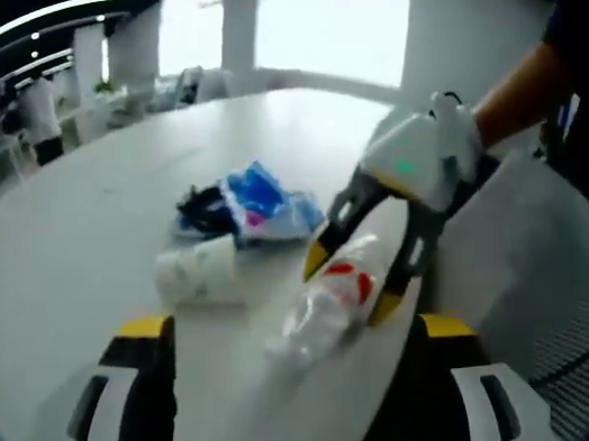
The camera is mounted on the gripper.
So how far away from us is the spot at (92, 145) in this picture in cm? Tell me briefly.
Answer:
Looks like 63.7 cm.
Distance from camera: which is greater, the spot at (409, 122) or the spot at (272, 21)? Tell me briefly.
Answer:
Farther: the spot at (272, 21)
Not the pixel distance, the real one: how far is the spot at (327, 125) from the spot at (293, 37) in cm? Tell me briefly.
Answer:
About 210.1 cm apart.
